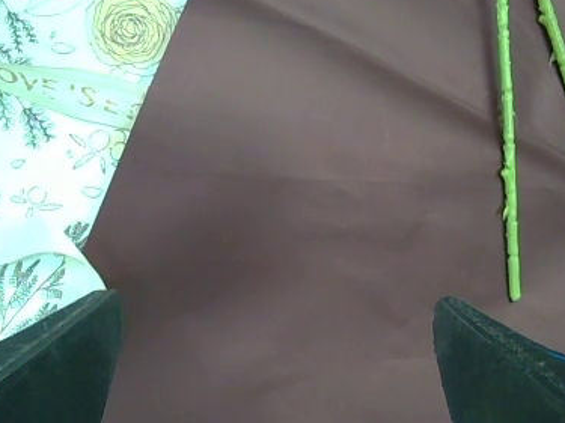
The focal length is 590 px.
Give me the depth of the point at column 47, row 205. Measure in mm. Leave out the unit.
261

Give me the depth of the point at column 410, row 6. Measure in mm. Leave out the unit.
268

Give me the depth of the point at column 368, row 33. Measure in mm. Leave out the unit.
267

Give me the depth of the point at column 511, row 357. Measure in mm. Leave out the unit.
100

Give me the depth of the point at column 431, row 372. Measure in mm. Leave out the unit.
282

